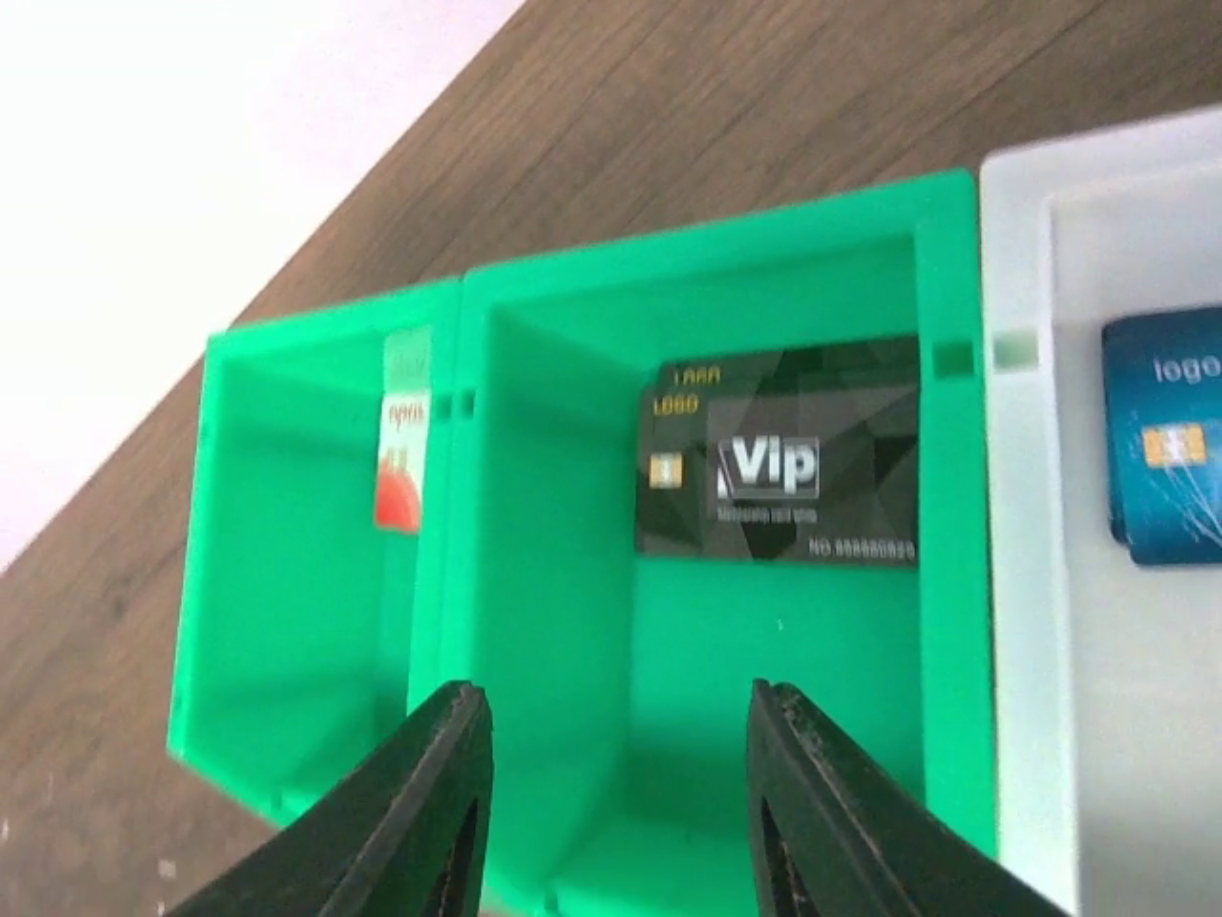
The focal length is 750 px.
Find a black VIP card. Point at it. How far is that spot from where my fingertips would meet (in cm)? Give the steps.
Where the fingertips would meet: pixel (619, 727), depth ≈ 9.5 cm
Black VIP card: pixel (783, 459), depth ≈ 21.1 cm
Ahead = object depth - fingertip depth = 21.1 - 9.5 = 11.6 cm
Right of the fingertips ≈ 4.8 cm
Down from the fingertips ≈ -3.4 cm
Total distance = sqrt(ahead^2 + right^2 + down^2) = sqrt(11.6^2 + 4.8^2 + (-3.4)^2) = 13.0 cm
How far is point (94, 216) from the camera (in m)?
0.32
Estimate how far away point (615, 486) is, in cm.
23.6
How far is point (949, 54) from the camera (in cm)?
21.3
